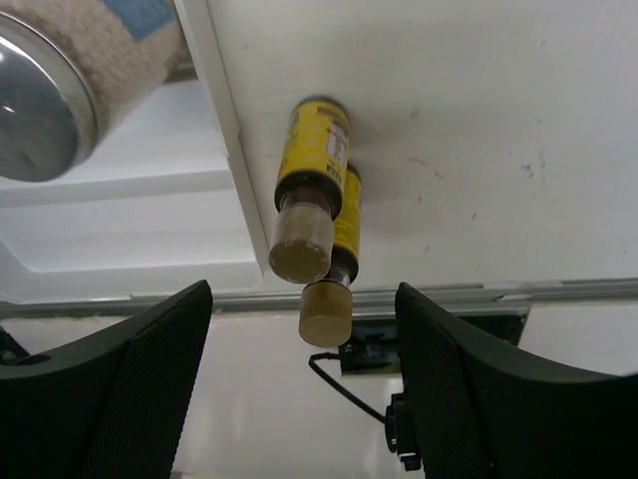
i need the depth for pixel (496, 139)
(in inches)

It's about 11.3 in away.

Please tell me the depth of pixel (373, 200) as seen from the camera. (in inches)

The depth is 12.9 in.

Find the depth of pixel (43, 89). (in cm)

Its depth is about 12.3 cm.

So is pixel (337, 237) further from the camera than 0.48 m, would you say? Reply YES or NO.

NO.

